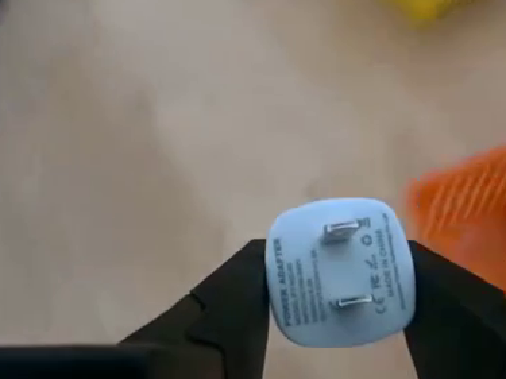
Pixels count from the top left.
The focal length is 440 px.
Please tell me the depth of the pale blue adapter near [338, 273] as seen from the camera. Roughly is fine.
around 90 mm
